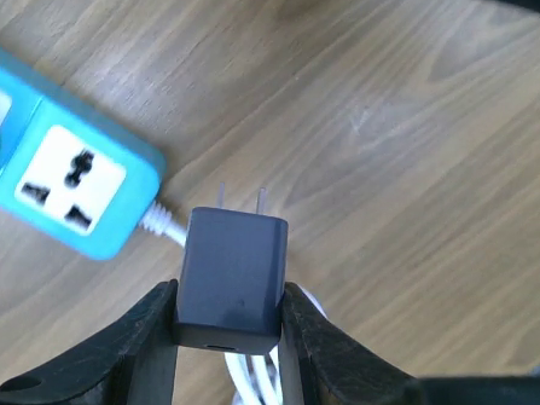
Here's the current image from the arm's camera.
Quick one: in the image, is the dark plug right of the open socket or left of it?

Right

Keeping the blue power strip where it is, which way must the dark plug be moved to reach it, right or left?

Left

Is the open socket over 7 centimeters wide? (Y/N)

N

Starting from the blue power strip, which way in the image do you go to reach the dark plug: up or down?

Down

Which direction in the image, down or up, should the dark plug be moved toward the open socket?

Up

